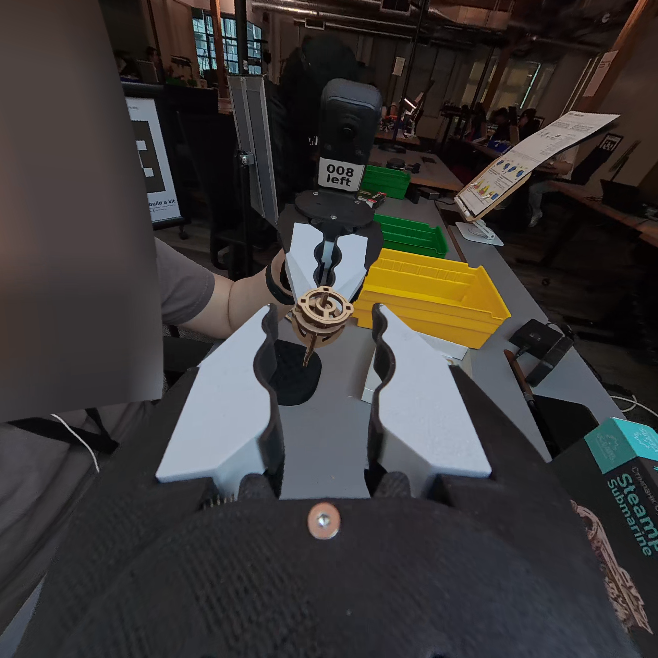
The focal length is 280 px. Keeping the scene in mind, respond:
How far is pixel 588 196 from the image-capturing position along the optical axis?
6.741 ft

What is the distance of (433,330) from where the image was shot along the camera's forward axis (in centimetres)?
57.3

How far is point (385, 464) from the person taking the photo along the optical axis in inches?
2.89

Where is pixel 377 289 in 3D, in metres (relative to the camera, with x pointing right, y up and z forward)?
(0.129, 0.103, 0.727)

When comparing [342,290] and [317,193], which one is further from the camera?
[317,193]

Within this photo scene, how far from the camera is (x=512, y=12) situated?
4.723 meters

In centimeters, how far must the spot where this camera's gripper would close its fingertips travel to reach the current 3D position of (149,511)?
11.5

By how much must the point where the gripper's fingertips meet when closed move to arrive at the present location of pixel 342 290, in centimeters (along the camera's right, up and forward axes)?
(1.1, 1.3, 3.6)

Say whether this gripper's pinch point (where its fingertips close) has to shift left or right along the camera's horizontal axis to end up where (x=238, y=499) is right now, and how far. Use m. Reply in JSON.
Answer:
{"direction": "left", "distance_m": 0.017}

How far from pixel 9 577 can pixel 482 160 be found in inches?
230.44

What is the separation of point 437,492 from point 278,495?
1.084 feet

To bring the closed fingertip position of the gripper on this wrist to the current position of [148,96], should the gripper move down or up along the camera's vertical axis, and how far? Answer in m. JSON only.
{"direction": "up", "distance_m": 0.497}

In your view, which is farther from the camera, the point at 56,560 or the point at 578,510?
the point at 578,510

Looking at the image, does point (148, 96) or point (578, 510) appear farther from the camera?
point (148, 96)

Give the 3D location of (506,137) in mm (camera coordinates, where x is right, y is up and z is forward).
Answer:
(2750, 2963, 4281)

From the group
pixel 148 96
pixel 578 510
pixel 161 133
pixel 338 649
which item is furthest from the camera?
pixel 161 133

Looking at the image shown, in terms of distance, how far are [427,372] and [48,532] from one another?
17.01 inches

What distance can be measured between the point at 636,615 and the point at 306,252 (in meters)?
0.377

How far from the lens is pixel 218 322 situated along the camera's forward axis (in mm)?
471

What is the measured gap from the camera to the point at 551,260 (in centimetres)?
282.9

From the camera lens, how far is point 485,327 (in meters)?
0.541

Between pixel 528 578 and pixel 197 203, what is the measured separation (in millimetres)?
3173

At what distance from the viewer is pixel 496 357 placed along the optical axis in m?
0.578

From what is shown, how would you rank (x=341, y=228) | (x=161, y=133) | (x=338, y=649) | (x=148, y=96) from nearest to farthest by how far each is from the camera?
(x=338, y=649) → (x=341, y=228) → (x=148, y=96) → (x=161, y=133)

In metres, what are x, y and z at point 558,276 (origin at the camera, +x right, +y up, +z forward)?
(2.262, 0.515, 2.721)

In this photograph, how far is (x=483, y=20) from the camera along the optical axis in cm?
488.0

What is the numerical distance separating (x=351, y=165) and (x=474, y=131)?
6266mm
